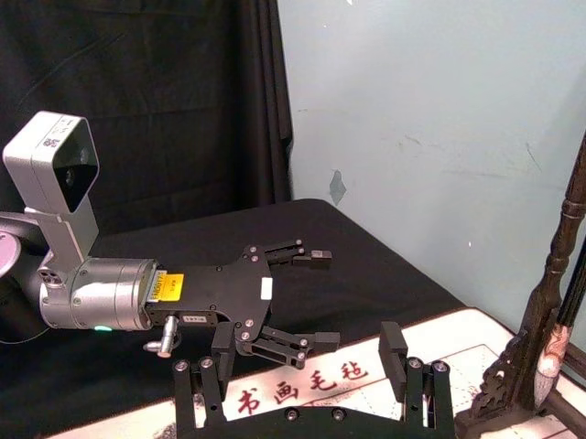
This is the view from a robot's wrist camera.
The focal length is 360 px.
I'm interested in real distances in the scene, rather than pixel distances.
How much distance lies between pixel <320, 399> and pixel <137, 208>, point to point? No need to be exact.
69cm.
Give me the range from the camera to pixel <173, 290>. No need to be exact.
29cm.
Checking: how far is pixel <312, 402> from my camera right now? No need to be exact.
35cm.
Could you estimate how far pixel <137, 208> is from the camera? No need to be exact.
87cm.
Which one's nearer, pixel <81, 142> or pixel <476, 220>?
Pixel <81, 142>.
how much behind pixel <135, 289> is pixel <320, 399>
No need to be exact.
7cm.
